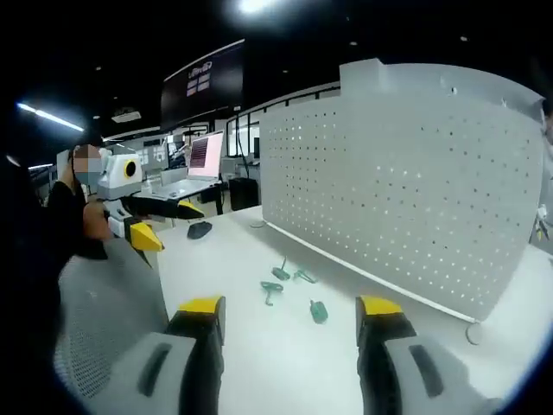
What depth does the camera see point (368, 348) at? Give it in millimeters. Digits only.
Answer: 63
What depth does the camera see point (301, 105) at? Give it in millimeters. Digits only.
Answer: 387
What depth does the camera see point (206, 342) at? Give it in millimeters. Digits only.
Answer: 60
